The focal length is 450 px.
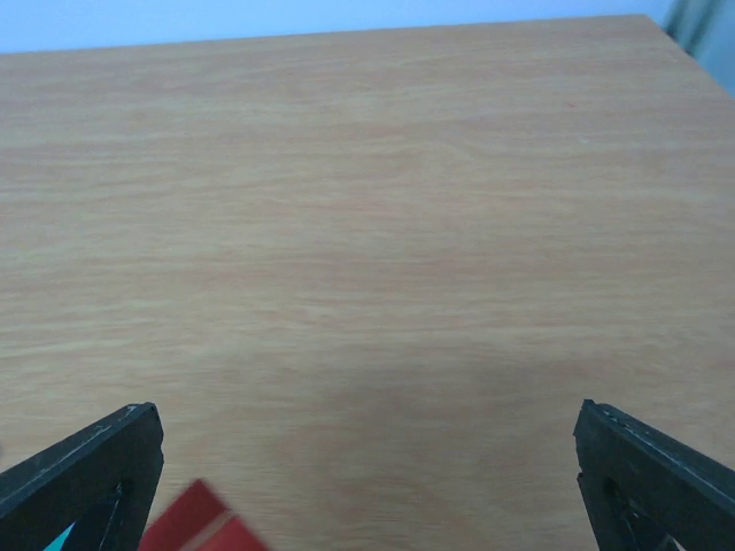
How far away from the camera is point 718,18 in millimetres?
368

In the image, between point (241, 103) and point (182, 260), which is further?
point (241, 103)

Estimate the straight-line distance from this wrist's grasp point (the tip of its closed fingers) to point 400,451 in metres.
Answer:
0.075

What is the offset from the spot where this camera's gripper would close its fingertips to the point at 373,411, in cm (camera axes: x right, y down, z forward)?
(0.3, 1.9, 7.7)

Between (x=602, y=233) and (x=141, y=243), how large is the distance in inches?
9.35

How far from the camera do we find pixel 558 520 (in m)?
0.146

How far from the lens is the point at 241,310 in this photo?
8.11 inches

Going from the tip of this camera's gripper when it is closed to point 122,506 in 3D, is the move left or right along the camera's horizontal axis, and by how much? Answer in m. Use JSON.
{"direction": "left", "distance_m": 0.045}

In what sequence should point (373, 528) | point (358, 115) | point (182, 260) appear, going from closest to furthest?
point (373, 528) → point (182, 260) → point (358, 115)

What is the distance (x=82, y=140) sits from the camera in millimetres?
302

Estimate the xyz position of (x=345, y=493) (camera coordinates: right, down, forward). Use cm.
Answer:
(-0.7, 7.6, 15.4)

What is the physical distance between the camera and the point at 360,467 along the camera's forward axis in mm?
160

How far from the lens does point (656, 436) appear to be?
0.251 ft

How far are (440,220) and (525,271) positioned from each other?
51 millimetres

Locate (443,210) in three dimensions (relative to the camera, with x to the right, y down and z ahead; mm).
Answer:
(42, -33, 242)

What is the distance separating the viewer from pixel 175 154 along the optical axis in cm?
28.7

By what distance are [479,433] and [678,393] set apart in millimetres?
79

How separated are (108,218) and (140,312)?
7.6cm

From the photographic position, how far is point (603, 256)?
0.710 ft

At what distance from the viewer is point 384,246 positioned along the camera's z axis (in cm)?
22.7

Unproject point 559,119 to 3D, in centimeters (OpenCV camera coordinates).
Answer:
(12.7, -9.9, 29.1)

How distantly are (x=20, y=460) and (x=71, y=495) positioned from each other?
5.32 inches

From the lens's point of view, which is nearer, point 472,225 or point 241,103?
point 472,225

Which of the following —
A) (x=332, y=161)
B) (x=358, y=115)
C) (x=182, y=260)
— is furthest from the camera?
(x=358, y=115)

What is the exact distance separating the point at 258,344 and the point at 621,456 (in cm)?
14.7

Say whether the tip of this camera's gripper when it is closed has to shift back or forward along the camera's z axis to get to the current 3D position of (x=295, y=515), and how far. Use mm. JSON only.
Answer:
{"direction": "forward", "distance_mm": 55}

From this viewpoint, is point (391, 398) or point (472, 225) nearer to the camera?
point (391, 398)
